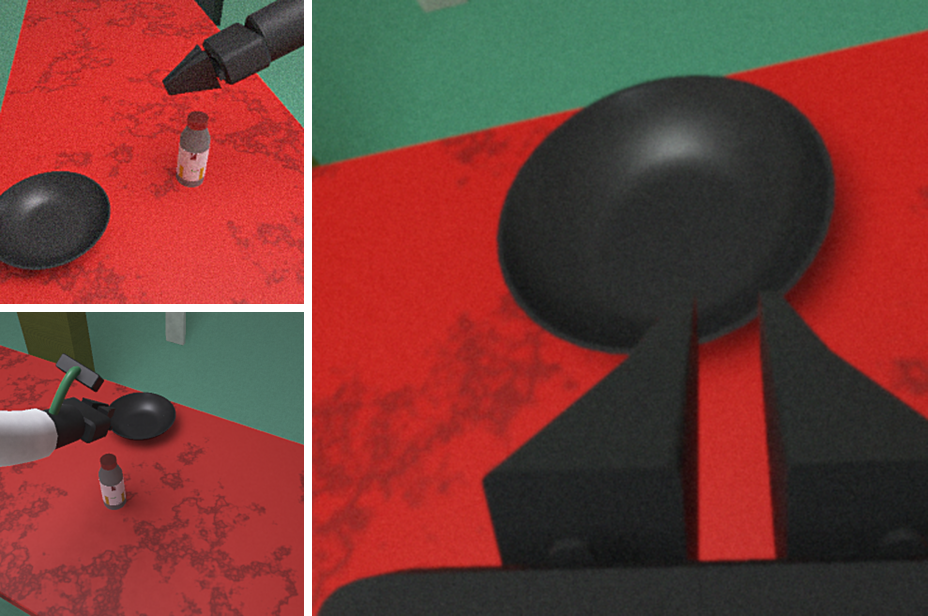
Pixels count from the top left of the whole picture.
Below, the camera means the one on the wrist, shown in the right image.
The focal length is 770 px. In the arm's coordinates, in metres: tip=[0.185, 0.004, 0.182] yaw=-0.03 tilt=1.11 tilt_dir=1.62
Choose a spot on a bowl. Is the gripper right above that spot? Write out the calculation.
Bowl: at (665, 211)
Where the gripper would land if lowered vertically: (818, 558)
Gap right in the picture: about -0.061 m
Gap up in the picture: about 0.173 m
Picture right, in the arm's axes = (cos(yaw), sin(yaw)) = (cos(-0.03), sin(-0.03)) = (1.000, -0.030)
Picture up, in the arm's axes = (-sin(yaw), cos(yaw)) = (0.030, 1.000)
Move = gap right * picture right + gap up * picture up = -0.061 * (1.000, -0.030) + 0.173 * (0.030, 1.000) = (-0.056, 0.175) m
Goal = tip + move = (0.185, 0.004) + (-0.056, 0.175) = (0.129, 0.179) m
Distance to move = sqrt((-0.056)^2 + 0.175^2) = 0.184 m
Lined up (within 0.02 m)? 0.184 >= 0.02, so no
